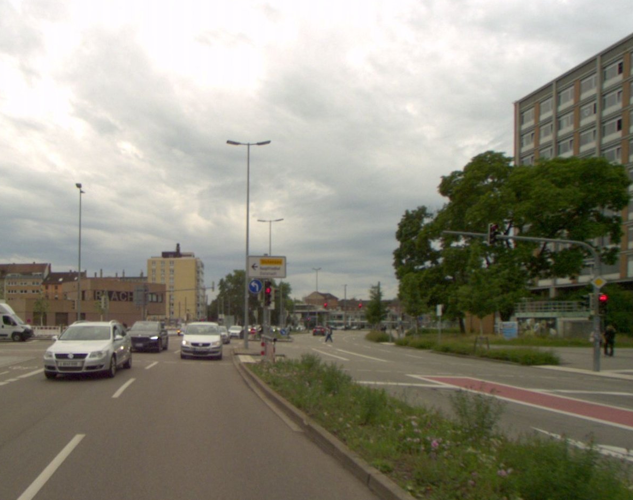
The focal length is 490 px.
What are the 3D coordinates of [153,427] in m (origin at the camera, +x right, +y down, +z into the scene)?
(-2.48, 2.70, 6.86)

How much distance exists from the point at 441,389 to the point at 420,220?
50.9m

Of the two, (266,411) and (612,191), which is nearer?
(266,411)

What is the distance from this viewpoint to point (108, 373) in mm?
10793

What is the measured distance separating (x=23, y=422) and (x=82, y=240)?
109 feet

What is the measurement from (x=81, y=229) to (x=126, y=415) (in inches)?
1306

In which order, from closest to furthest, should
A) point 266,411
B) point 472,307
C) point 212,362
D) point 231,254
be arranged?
point 266,411 → point 212,362 → point 231,254 → point 472,307

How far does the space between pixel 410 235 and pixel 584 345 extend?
25.6m

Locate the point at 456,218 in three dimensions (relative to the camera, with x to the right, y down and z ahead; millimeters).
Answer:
(13319, -2827, 58768)

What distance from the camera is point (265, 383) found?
11.9m

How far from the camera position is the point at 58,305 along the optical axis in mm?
56328

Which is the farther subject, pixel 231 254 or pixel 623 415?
pixel 231 254

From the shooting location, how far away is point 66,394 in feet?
30.5

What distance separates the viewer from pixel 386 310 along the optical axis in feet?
206

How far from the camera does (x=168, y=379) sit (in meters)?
12.4

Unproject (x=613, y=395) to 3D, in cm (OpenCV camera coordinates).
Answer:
(737, 397, 1509)

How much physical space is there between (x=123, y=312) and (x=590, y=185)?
53343mm

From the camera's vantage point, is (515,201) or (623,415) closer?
(623,415)

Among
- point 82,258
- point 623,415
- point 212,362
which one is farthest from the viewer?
point 82,258

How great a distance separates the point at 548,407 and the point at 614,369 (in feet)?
45.3

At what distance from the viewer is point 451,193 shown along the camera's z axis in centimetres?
6177

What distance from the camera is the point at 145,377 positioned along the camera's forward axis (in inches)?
497

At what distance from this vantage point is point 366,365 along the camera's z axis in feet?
69.8
